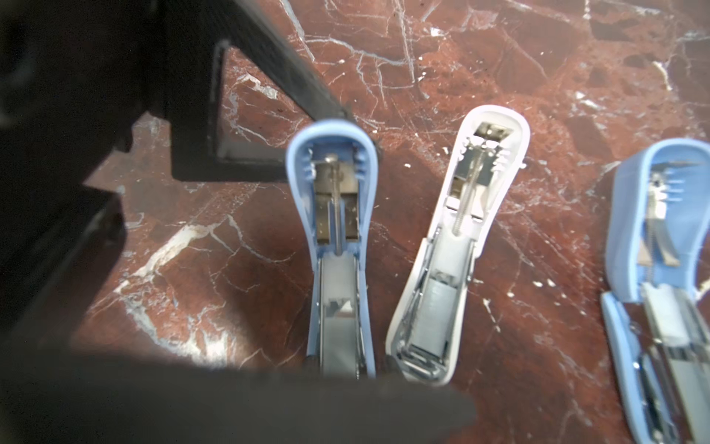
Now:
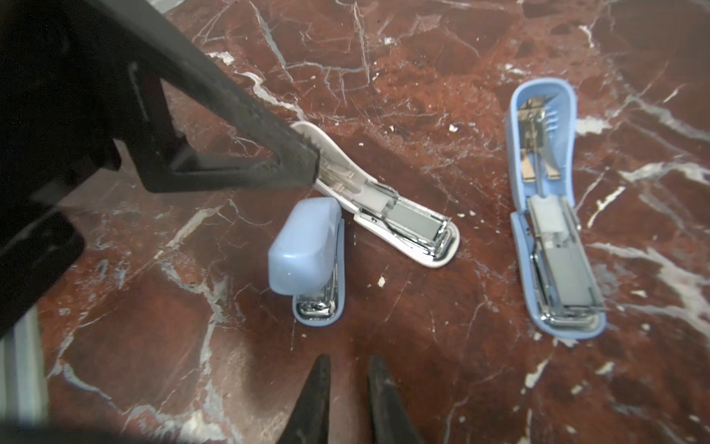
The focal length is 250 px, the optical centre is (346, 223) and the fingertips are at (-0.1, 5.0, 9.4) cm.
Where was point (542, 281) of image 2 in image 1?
[652, 397]
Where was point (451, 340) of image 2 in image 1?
out of view
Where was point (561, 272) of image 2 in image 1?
[689, 397]
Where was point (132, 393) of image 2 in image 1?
out of view
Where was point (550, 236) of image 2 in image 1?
[671, 342]
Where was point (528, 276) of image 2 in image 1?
[634, 387]
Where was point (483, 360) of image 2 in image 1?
out of view
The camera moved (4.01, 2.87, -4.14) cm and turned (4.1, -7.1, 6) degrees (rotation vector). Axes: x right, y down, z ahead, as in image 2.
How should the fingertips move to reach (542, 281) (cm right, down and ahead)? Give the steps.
Same point in image 1: (652, 397)
Lens distortion: small
Corrected for the turn = (652, 397) rotated by (-4.1, 7.1, -6) degrees = (791, 420)
Shift in x = 791 − 542 = 249 px
Pixels from centre = 791 − 346 = 445 px
Depth = (focal length × move right − pixels from centre × move ahead) / shift = (250 × 4.01 − 445 × (-4.14)) / 249 = (1002.5 − (-1842.3)) / 249 = 2844.8 / 249 = 11.4 cm
Right of the camera ≈ 9.0 cm
Down from the camera ≈ 2.5 cm
Offset = (right, down, depth) − fingertips = (9.0, 2.5, 11.4) − (-0.1, 5.0, 9.4) = (9.1, -2.5, 2.0) cm
Between the fingers? no
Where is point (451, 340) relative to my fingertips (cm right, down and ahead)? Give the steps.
Same point in image 1: out of view, so can't triangulate
Depth by eye ≈ 11.7 cm
Right of the camera ≈ 5.0 cm
Down from the camera ≈ 5.1 cm
Offset = (right, down, depth) − fingertips = (5.0, 5.1, 11.7) − (-0.1, 5.0, 9.4) = (5.1, 0.1, 2.3) cm
Between the fingers? no
